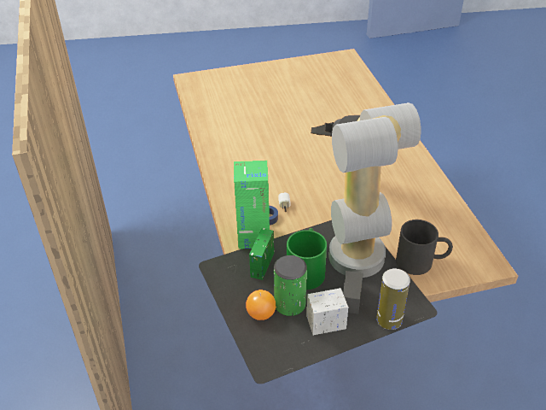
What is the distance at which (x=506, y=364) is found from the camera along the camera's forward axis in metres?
2.038

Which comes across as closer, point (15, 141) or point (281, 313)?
point (15, 141)

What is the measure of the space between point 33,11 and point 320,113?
885 millimetres

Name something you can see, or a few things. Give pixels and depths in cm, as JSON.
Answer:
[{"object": "box", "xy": [251, 200], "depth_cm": 143.6}]

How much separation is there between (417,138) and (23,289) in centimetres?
152.0

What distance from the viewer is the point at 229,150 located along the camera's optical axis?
1.816 m

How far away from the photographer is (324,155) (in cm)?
179.7

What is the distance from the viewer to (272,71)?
6.974 ft

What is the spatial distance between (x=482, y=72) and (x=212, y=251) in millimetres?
1767

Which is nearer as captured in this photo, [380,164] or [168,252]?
[380,164]

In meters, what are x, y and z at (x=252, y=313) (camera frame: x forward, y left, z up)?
(1.352, 0.041, -0.222)

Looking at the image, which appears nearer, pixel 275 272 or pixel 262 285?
pixel 275 272

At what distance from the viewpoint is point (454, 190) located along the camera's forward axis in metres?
1.680

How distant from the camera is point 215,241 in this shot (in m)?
2.450

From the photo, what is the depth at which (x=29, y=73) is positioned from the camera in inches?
43.48

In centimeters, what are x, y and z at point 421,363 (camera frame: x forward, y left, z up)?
(204.4, -45.9, -48.8)

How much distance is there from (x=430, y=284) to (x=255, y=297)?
39.3cm

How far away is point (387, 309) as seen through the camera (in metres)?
1.315
